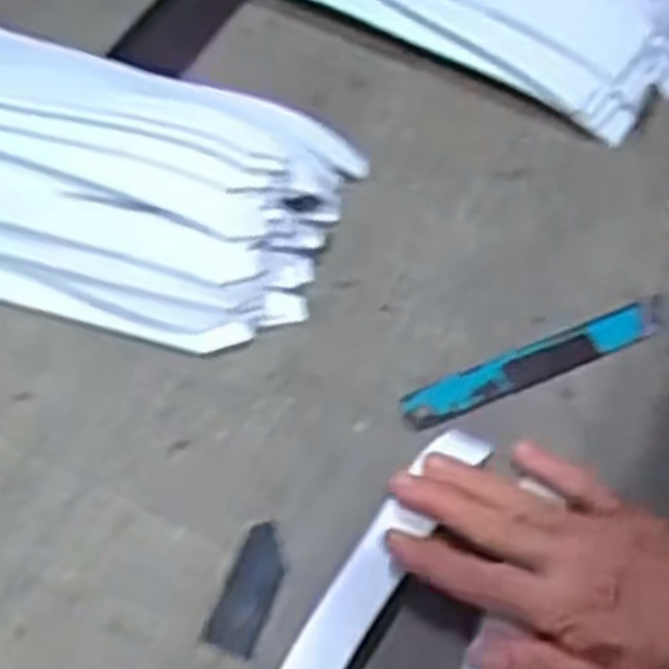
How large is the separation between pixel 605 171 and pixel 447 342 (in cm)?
16.3

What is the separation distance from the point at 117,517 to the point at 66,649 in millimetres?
71

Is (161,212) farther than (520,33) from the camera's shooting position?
No

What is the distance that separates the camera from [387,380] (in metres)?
0.622

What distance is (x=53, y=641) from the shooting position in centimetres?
53.8

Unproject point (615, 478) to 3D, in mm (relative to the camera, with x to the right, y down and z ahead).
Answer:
(143, 73, 577)

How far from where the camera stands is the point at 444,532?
1.758 feet

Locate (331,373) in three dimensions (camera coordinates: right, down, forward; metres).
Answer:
(-0.002, 0.021, 0.622)

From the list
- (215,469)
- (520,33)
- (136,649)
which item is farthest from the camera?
(520,33)

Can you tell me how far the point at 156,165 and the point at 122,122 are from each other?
0.038 metres

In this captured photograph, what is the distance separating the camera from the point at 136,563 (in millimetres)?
561

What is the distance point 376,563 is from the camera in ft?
1.738

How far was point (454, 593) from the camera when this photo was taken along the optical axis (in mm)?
517

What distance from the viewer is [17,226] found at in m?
0.647

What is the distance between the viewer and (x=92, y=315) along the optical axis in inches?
25.35

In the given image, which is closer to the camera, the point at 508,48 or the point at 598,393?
the point at 598,393

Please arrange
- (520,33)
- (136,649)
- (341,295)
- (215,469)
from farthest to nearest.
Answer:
(520,33)
(341,295)
(215,469)
(136,649)

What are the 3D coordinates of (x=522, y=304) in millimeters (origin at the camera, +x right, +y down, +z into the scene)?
(107, -17, 641)

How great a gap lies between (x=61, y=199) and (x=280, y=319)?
14.3 centimetres

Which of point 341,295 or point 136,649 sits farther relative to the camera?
point 341,295

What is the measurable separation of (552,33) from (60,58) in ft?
1.072

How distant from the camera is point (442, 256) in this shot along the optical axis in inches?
26.35

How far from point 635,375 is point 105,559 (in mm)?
296
